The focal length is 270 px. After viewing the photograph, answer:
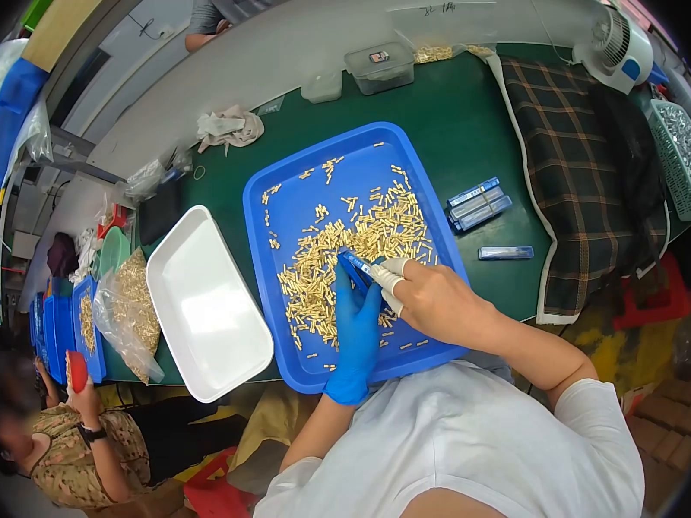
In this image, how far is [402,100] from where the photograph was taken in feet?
1.449

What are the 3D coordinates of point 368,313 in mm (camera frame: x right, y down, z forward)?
(27, 63, 303)

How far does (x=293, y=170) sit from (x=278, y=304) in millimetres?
240

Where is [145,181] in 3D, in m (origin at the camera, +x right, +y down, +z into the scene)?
(-0.484, -0.196, 0.491)

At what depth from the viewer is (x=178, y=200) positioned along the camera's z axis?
51.5cm

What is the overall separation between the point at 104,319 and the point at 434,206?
71.3cm

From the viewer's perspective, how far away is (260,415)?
74.3 cm

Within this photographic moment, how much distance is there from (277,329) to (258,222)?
189 millimetres

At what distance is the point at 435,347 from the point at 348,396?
145 millimetres

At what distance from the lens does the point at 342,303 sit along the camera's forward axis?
12.19 inches

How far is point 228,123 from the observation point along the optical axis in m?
0.481

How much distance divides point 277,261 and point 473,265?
12.43 inches

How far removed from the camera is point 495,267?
1.161 ft

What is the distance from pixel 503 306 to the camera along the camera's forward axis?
0.343m

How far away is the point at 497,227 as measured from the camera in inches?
14.29

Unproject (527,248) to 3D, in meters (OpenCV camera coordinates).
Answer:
(0.280, -0.019, 0.337)

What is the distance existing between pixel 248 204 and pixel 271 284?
0.492ft

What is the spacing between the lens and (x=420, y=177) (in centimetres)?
37.4
